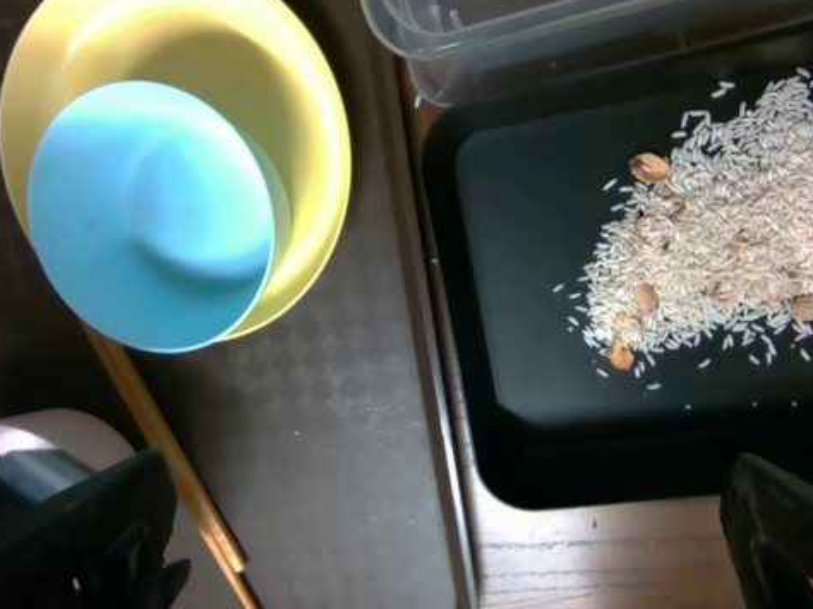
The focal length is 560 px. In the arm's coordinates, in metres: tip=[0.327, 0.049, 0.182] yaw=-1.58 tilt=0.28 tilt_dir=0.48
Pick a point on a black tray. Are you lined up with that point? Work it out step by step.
Black tray: at (585, 440)
Going straight down, the gripper lands at: (494, 300)
Error right in the image ≈ 0.050 m
Error up in the image ≈ -0.074 m
Image right, in the arm's axes = (cos(yaw), sin(yaw)) = (cos(-1.58), sin(-1.58)) = (-0.009, -1.000)
Image up, in the arm's axes = (-sin(yaw), cos(yaw)) = (1.000, -0.009)
Move = error right × image right + error up × image up = 0.050 × (-0.009, -1.000) + (-0.074) × (1.000, -0.009) = (-0.074, -0.049) m
New position = tip + move = (0.327, 0.049) + (-0.074, -0.049) = (0.253, 0.000) m
Distance to move = √((-0.074)² + (-0.049)²) = 0.089 m
Lined up (within 0.02 m)? 0.089 ≥ 0.02, so no
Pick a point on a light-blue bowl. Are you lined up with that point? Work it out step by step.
Light-blue bowl: at (150, 215)
Going straight down, the gripper lands at: (494, 300)
Error right in the image ≈ -0.182 m
Error up in the image ≈ 0.040 m
Image right, in the arm's axes = (cos(yaw), sin(yaw)) = (cos(-1.58), sin(-1.58)) = (-0.009, -1.000)
Image up, in the arm's axes = (-sin(yaw), cos(yaw)) = (1.000, -0.009)
Move = error right × image right + error up × image up = -0.182 × (-0.009, -1.000) + 0.040 × (1.000, -0.009) = (0.042, 0.182) m
New position = tip + move = (0.327, 0.049) + (0.042, 0.182) = (0.369, 0.231) m
Distance to move = √(0.042² + 0.182²) = 0.187 m
Lined up (within 0.02 m)? 0.187 ≥ 0.02, so no
